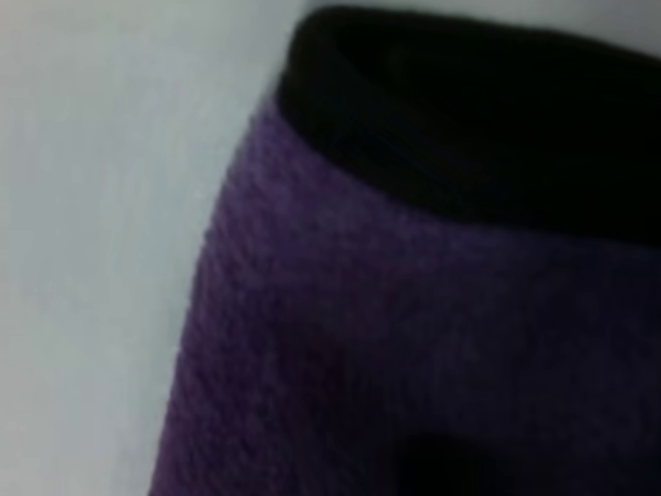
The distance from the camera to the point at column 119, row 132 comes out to 108mm.
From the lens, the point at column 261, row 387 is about 110mm away.
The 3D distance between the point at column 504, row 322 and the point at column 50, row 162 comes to 61mm.
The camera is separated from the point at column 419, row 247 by 108mm.
